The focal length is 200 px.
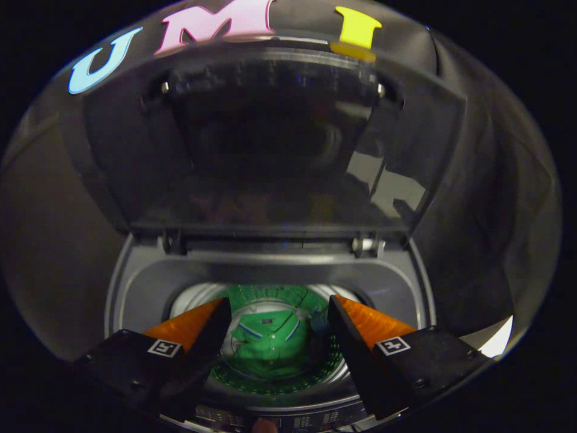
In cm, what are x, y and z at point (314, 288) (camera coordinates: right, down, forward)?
(3.5, 10.8, 24.4)

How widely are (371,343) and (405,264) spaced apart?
0.652ft

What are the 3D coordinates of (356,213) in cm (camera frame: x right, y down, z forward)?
(7.8, -0.5, 21.7)

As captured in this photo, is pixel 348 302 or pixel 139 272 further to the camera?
pixel 139 272

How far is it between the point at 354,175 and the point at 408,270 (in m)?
0.170

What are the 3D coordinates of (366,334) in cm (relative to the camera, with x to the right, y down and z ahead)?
(4.5, 7.4, 8.5)

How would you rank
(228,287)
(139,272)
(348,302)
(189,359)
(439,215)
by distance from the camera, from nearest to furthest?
1. (189,359)
2. (348,302)
3. (139,272)
4. (228,287)
5. (439,215)

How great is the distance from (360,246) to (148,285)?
0.264 m

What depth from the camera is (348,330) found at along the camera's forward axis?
0.093 m

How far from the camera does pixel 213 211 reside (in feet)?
0.668

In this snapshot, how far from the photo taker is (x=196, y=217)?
207mm

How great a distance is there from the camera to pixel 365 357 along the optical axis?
0.066m

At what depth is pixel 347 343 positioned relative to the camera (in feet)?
0.294

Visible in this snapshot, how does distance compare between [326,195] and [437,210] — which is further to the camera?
[437,210]

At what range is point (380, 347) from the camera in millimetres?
63

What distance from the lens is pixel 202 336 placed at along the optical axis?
8.3 centimetres

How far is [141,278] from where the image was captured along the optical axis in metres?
0.174

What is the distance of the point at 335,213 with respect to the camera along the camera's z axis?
0.706 feet

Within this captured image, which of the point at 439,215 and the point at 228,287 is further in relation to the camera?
the point at 439,215

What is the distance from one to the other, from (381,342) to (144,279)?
24.5 centimetres

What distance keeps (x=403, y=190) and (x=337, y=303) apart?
0.160m

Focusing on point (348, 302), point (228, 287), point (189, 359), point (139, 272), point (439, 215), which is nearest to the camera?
point (189, 359)

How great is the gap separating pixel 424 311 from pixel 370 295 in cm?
8.9
